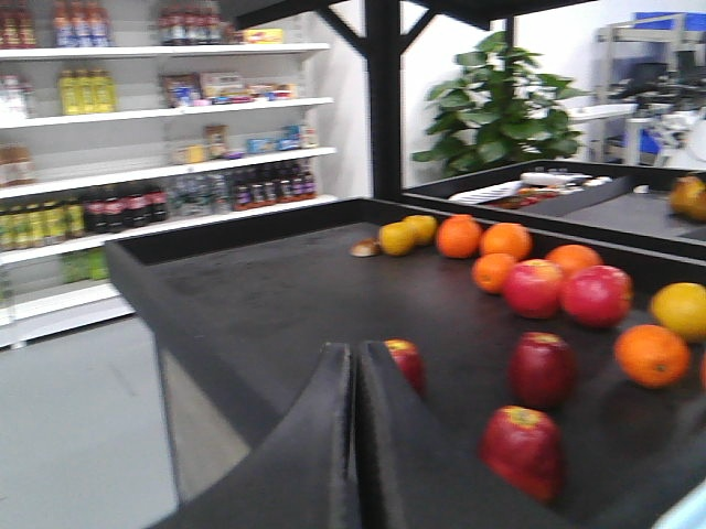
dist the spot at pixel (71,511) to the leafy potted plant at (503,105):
255cm
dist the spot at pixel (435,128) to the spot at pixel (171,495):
227cm
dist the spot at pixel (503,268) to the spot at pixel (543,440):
52cm
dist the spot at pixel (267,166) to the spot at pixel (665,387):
281cm
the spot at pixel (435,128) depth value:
305cm
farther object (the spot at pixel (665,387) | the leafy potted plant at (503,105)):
The leafy potted plant at (503,105)
